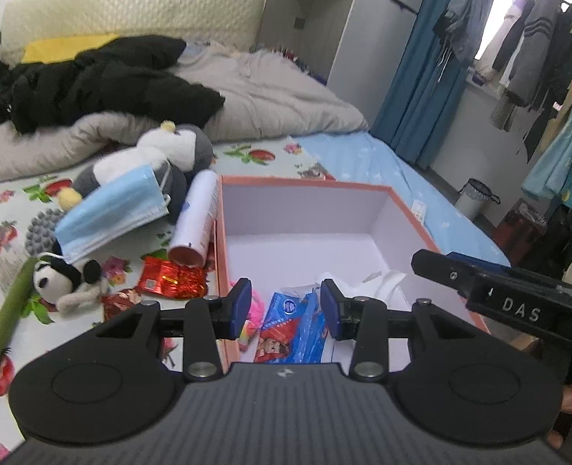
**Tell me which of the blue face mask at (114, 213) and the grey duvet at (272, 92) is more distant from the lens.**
The grey duvet.

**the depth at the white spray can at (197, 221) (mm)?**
418mm.

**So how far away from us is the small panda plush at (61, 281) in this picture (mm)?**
284mm.

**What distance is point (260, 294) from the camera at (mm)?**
408mm.

